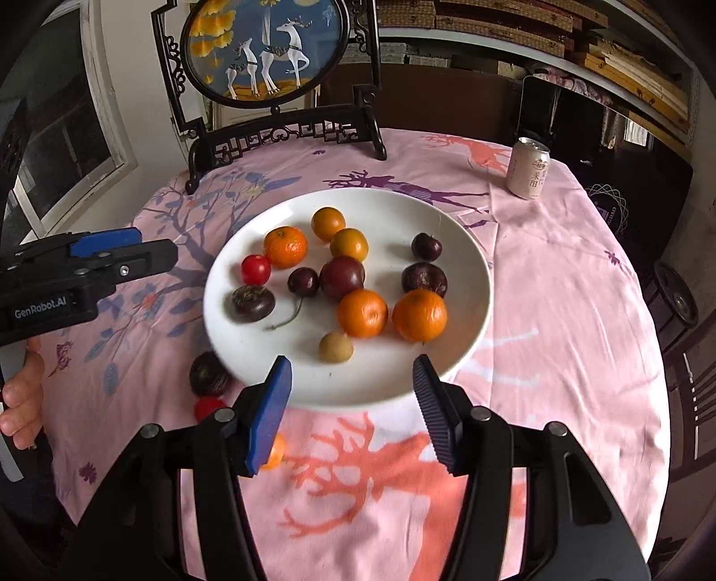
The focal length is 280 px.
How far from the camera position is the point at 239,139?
1.478ft

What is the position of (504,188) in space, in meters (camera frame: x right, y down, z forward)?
(0.241, -0.166, 0.375)

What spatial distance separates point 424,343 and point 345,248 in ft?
0.353

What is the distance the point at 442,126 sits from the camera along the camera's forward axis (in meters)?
0.927

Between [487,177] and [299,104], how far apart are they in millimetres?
1023

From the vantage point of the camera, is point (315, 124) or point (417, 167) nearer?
point (417, 167)

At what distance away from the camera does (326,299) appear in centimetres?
24.5

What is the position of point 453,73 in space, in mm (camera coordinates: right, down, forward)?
(379, -834, 756)

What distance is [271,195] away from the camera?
378 millimetres

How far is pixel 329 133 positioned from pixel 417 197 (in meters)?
0.260

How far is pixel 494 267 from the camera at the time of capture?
0.263m

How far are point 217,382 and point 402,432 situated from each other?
0.466 feet

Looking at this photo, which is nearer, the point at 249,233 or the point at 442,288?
the point at 442,288

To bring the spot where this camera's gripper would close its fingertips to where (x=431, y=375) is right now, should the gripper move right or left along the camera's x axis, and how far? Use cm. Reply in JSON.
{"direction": "right", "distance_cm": 2.9}

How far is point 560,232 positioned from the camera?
0.944 ft

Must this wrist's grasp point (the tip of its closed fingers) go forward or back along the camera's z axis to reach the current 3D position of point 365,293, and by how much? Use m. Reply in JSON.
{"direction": "forward", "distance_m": 0.077}

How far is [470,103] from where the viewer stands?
2.669 ft

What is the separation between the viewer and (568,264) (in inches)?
10.06

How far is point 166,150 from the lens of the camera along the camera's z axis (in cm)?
103.5

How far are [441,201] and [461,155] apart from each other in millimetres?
206

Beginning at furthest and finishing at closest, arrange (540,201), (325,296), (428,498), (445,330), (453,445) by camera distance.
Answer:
(540,201) → (325,296) → (445,330) → (428,498) → (453,445)

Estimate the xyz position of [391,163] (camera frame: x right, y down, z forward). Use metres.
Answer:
(0.064, -0.219, 0.434)

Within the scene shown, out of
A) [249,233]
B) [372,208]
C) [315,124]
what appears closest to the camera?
[249,233]

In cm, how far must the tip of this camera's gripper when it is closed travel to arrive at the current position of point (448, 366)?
7.4

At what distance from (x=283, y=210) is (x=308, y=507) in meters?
0.291

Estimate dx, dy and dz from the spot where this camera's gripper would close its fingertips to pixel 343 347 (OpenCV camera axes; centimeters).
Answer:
(-0.8, 0.2, 6.0)

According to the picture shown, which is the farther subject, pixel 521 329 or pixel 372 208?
pixel 372 208
